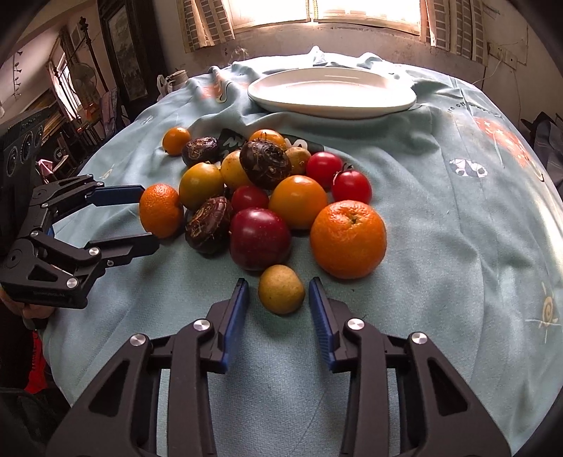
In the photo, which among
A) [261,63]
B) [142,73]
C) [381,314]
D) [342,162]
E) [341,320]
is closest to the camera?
[341,320]

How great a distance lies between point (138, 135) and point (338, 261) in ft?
1.373

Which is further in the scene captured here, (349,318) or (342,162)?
(342,162)

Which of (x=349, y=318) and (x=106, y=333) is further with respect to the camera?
(x=106, y=333)

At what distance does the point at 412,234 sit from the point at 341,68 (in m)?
0.382

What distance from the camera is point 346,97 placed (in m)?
0.281

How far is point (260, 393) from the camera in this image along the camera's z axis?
3.47 inches

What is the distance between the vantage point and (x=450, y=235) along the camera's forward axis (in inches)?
4.50

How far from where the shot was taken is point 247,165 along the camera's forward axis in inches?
5.77

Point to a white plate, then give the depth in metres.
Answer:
[330,108], 0.193 metres

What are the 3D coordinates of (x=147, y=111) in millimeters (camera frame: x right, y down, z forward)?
(-315, -282, 392)

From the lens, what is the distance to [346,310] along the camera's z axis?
0.090 meters

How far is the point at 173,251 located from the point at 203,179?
0.203ft

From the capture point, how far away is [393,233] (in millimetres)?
133

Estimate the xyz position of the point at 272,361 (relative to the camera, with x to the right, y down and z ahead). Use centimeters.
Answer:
(-0.3, 7.1, 10.0)

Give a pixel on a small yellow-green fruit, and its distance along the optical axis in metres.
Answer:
[281,289], 0.108 metres

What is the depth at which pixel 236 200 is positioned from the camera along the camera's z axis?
0.505 feet

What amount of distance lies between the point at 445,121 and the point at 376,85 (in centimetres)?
15.5

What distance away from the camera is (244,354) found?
0.104 meters

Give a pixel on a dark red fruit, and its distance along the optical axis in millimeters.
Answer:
(260, 238), 119 millimeters
